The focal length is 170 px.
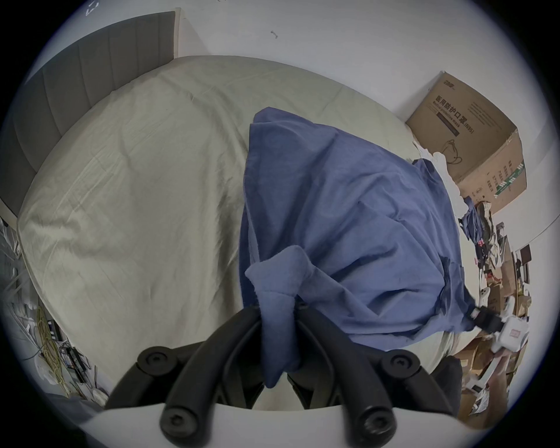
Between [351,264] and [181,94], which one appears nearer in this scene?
[351,264]

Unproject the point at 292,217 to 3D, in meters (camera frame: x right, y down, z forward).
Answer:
(0.013, -0.008, 0.180)

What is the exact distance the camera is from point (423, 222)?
0.761ft

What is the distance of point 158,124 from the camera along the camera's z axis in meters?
0.215

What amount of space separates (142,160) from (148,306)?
0.201 meters

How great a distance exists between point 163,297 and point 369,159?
0.373 metres

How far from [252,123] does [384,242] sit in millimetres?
259

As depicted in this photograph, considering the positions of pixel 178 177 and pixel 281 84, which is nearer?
pixel 178 177

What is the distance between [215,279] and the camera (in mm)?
147

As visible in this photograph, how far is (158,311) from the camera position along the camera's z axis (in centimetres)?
11.8

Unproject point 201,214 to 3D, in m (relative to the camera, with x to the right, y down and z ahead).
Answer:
(-0.088, -0.011, 0.170)

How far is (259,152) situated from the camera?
0.212m

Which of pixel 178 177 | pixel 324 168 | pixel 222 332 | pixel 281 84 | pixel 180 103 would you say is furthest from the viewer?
pixel 281 84

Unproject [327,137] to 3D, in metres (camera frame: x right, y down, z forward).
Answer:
(0.084, -0.153, 0.258)

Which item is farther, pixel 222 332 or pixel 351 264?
pixel 351 264

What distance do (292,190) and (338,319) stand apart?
150mm

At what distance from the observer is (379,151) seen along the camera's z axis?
29.7cm

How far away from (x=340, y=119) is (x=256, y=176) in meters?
0.331

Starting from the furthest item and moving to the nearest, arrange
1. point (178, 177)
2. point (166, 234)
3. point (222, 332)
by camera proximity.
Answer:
point (178, 177) > point (166, 234) > point (222, 332)

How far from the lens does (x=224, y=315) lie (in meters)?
0.135

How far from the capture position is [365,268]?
159 millimetres

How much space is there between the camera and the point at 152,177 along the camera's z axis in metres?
0.173

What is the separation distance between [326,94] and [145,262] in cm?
65.1
